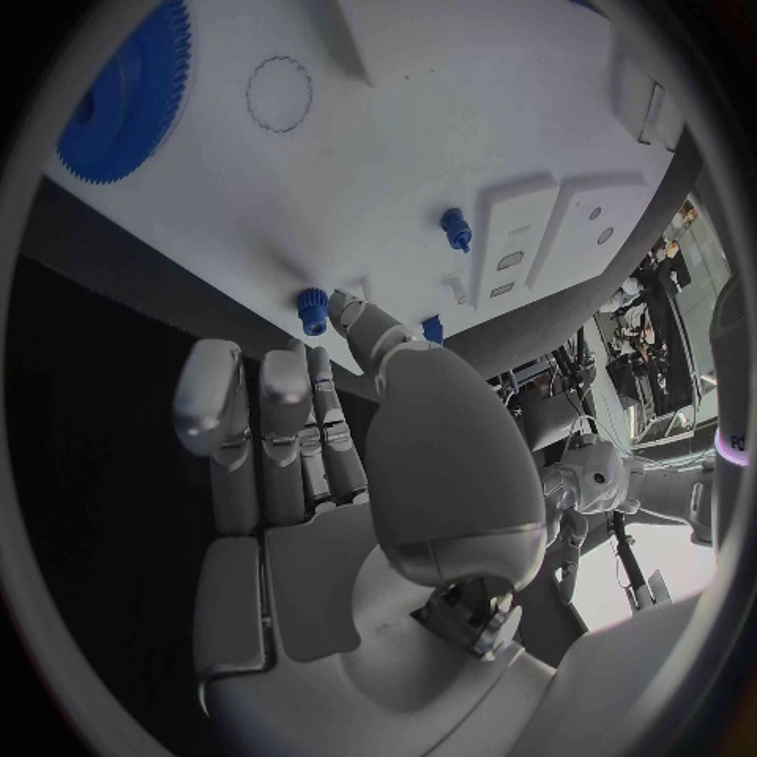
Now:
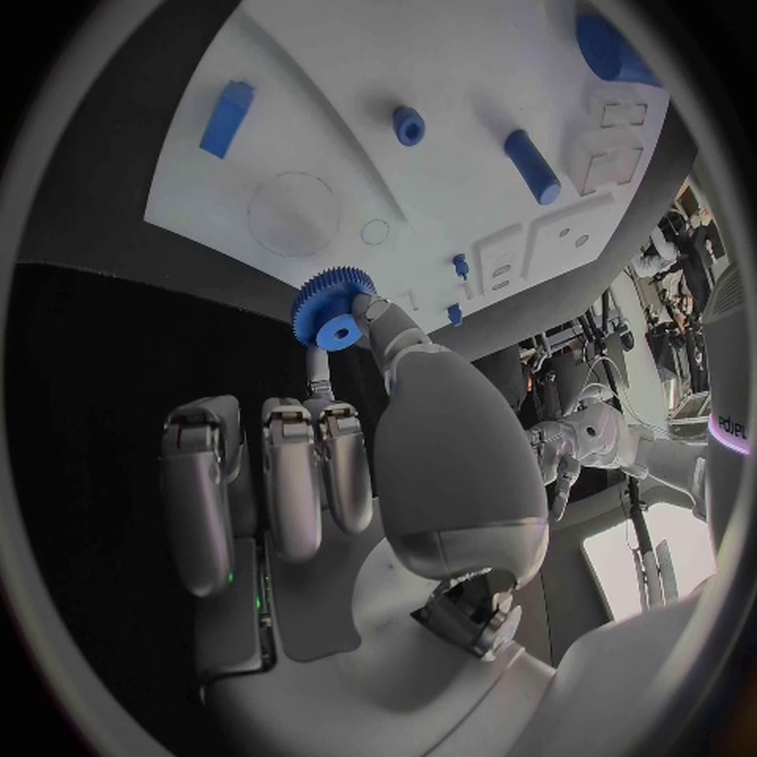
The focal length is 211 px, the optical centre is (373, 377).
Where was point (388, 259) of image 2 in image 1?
[318, 184]
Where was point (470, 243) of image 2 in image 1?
[477, 188]
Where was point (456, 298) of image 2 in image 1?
[438, 306]
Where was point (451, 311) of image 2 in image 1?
[428, 327]
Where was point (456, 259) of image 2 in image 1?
[448, 218]
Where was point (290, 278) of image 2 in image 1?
[135, 219]
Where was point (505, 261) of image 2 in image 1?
[519, 241]
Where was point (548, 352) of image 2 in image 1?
[515, 388]
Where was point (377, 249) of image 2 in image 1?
[293, 152]
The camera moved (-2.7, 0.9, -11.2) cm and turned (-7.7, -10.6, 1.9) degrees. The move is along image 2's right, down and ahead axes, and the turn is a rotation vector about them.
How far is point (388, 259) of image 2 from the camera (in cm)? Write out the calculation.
Match in image 1: (318, 184)
Lens distortion: too large to triangulate
Depth: about 18.3 cm
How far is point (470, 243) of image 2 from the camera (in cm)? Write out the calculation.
Match in image 1: (477, 188)
Lens distortion: too large to triangulate
Depth: about 18.0 cm
